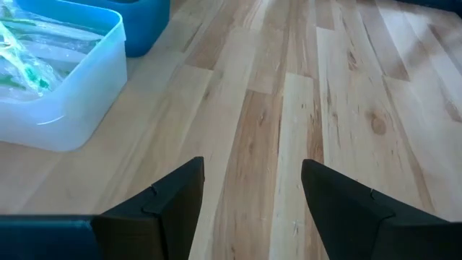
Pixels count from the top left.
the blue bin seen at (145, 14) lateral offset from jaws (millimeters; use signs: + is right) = -104
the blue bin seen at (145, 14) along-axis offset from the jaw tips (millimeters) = 179
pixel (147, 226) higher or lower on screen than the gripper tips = lower
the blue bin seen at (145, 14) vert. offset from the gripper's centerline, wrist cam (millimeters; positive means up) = +90
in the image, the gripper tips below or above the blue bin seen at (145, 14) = below
